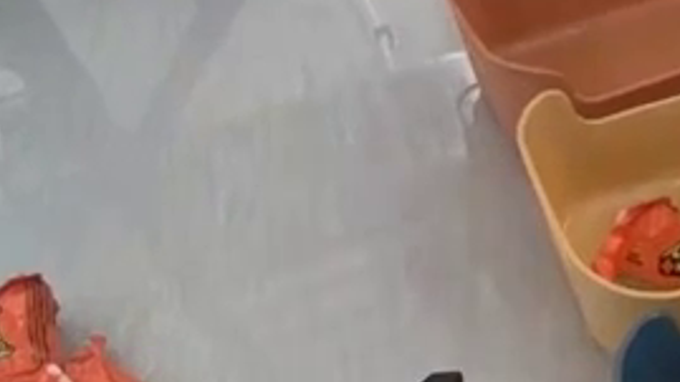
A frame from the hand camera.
Prompt: Compare the spot at pixel (132,193) with the spot at pixel (206,355): which one is closer to the camera?
Response: The spot at pixel (206,355).

Prompt: Tell me if the spot at pixel (572,150) is beyond 0.63 meters from the camera. Yes or no?
Response: No.

Prompt: Which has more distance from the camera: the spot at pixel (211,145) or the spot at pixel (18,44)?
Response: The spot at pixel (18,44).

Prompt: In three-dimensional space, how far apart are the spot at pixel (572,150) and the spot at pixel (132,193)? Measure in m.
Response: About 0.207 meters.

Prompt: the depth at the spot at pixel (489,249)? Measure in m.
Response: About 0.331 meters.

Prompt: How far does the spot at pixel (676,89) lie from the point of view of this shot? Measure in m.
Response: About 0.317 meters.

Prompt: What is the distance between the spot at pixel (676,89) and the spot at pixel (211,145), measured point to point? Measure in m.
Response: About 0.220 meters.

